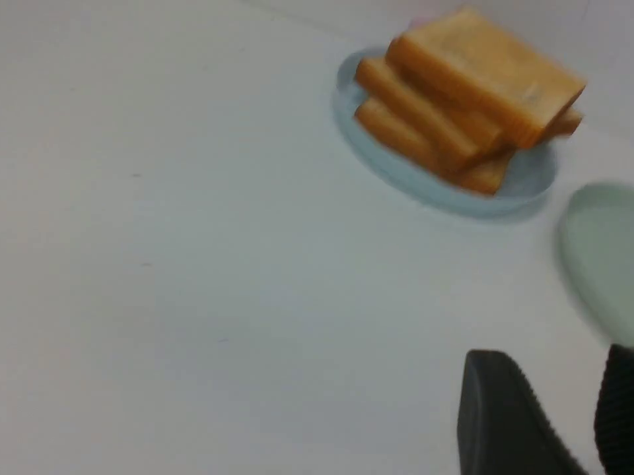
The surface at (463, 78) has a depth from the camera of 403 mm.
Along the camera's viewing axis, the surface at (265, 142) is 385 mm out.
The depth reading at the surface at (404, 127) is 419 mm.
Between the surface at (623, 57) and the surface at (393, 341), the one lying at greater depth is the surface at (623, 57).
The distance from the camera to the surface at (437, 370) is 294 mm.
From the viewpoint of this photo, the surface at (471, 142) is 397 mm away.
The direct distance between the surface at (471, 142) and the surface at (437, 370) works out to 171 mm.
